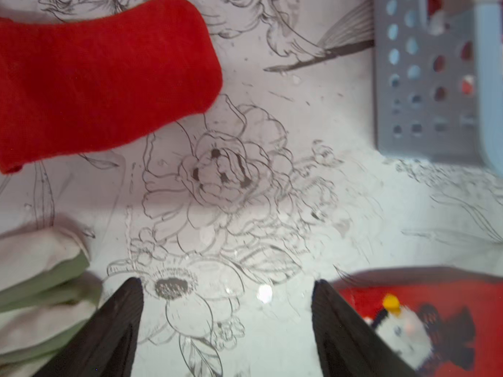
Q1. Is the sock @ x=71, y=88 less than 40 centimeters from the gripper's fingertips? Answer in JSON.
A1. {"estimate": true}

